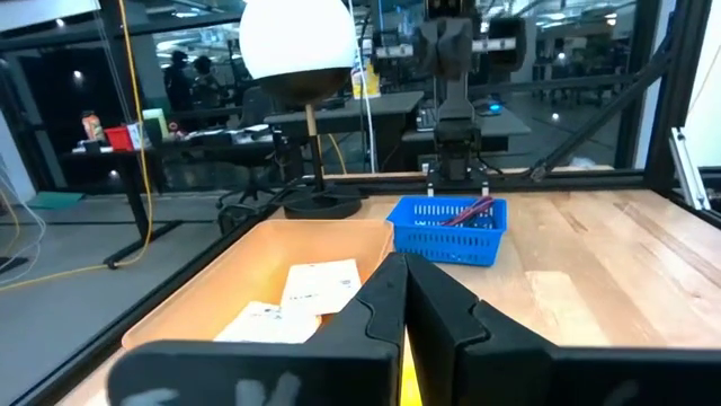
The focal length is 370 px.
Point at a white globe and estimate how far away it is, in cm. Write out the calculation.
Position in the image: (295, 41)
Opposite edges: (241, 51), (355, 51)
Size in the image = 355 - 241 = 114 px
True size ≈ 18.9 cm
Distance = focal length × true size / size in the image = 370 × 18.9 / 114 = 61.3 cm
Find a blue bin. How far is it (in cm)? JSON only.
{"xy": [447, 229], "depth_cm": 45.7}
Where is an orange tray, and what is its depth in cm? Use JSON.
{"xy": [225, 281], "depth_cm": 41.5}
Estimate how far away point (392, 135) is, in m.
1.086
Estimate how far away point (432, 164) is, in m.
0.816
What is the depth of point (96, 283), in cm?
232.8
